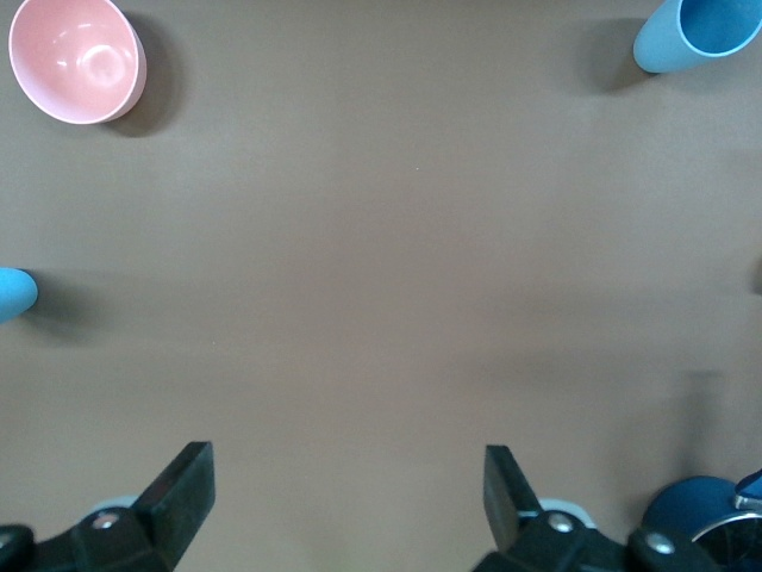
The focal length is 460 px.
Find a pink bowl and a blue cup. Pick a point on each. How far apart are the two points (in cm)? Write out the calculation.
Pink bowl: at (77, 56), depth ≈ 51.4 cm
Blue cup: at (17, 285), depth ≈ 54.9 cm
Difference in the image plane ≈ 27.5 cm
Depth difference = 54.9 - 51.4 = 3.5 cm
Straight-line distance = √(difference in the image plane² + depth difference²) = √(27.5² + 3.5²) = 27.7 cm
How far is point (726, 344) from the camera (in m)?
0.576
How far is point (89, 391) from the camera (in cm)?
61.2
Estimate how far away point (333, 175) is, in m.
0.547
